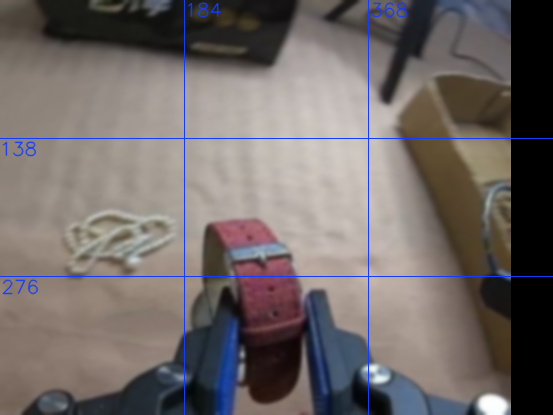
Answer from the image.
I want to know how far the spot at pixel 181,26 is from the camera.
12.1 inches
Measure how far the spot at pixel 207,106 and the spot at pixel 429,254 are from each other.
8.5 inches
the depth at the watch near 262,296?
4.2 inches
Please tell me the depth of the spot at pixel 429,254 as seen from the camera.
11.3 inches
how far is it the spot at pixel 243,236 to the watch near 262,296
0.9 inches
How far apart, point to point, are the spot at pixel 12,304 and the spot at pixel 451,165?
12.9 inches
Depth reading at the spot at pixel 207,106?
12.1 inches
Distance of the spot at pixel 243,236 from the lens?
4.8 inches
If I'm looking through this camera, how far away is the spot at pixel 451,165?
10.9 inches
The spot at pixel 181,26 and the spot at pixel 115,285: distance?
8.7 inches
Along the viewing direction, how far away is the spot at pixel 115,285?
8.9 inches
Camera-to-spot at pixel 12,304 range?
7.9 inches
